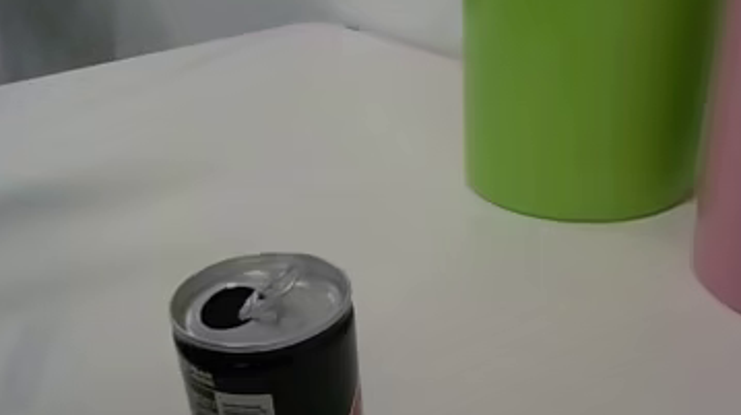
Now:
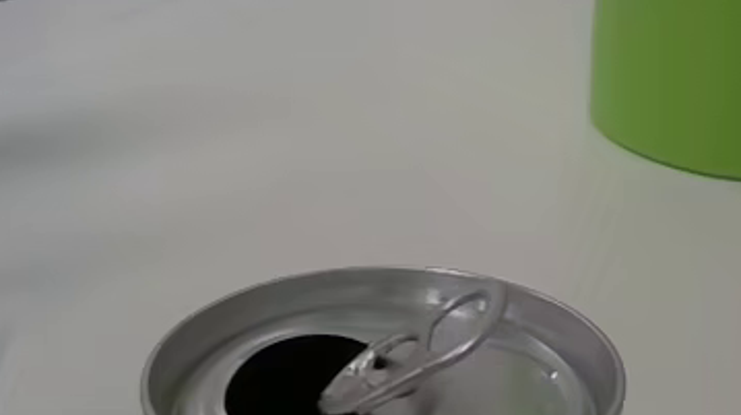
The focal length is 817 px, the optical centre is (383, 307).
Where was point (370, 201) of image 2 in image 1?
[300, 235]
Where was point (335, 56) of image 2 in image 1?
[281, 132]
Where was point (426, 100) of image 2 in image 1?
[346, 165]
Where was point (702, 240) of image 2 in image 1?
[522, 258]
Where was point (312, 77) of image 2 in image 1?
[263, 147]
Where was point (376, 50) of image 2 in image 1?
[313, 127]
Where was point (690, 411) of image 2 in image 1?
[489, 355]
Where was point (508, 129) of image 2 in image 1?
[404, 185]
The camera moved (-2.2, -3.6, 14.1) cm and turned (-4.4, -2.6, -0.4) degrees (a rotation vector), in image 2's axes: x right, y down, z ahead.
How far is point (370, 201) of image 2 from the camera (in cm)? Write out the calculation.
Match in image 1: (300, 235)
Lens distortion: small
Corrected for the turn = (300, 235) rotated by (4.4, 2.6, 0.4) degrees = (337, 171)
Disparity in x = 337 - 370 = -33 px
Pixels from centre = 337 - 383 = -46 px
Depth = (focal length * move right - pixels from centre * move ahead) / disparity = (817 * (-2.2) - (-46) * 14.1) / (-33) = (-1797.4 - (-648.6)) / (-33) = -1148.8 / (-33) = 34.8 cm
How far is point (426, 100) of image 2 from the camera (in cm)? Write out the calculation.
Match in image 1: (346, 165)
Lens distortion: small
Corrected for the turn = (346, 165) rotated by (4.4, 2.6, 0.4) degrees = (384, 99)
Disparity in x = 384 - 426 = -42 px
Pixels from centre = 384 - 383 = 1 px
Depth = (focal length * move right - pixels from centre * move ahead) / disparity = (817 * (-2.2) - 1 * 14.1) / (-42) = (-1797.4 - 14.1) / (-42) = -1811.5 / (-42) = 43.1 cm
